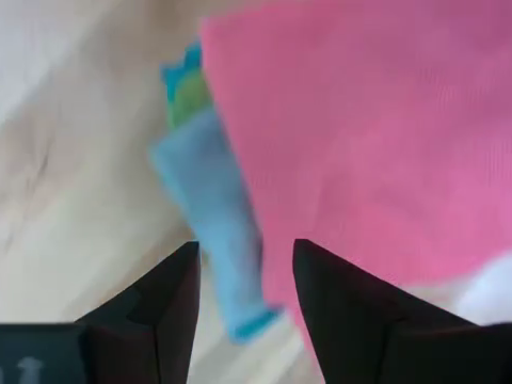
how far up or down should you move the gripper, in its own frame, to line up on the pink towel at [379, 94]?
4.6 centimeters up
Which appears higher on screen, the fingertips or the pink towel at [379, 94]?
the pink towel at [379, 94]
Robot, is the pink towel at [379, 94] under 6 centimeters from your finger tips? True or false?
false
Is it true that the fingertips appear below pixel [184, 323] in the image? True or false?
false
